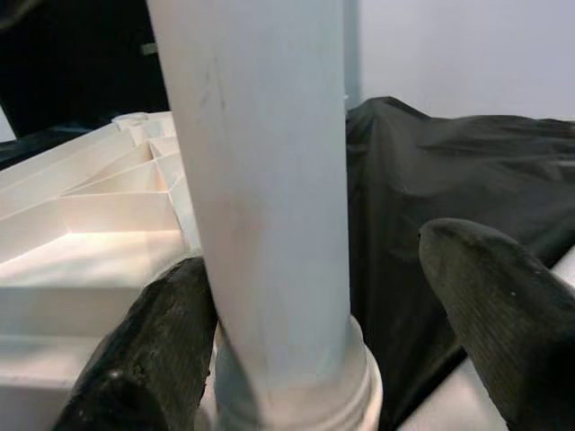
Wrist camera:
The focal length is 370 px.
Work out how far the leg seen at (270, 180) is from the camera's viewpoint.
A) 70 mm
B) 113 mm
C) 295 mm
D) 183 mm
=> A
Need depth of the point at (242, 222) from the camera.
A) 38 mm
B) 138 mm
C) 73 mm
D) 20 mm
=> C
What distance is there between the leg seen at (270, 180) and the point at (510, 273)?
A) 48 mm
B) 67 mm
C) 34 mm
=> A
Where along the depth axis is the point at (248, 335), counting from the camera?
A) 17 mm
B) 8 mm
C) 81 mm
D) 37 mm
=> C
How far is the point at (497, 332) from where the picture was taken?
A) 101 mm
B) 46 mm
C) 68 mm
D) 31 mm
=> C
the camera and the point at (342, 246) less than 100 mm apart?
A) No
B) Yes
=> B
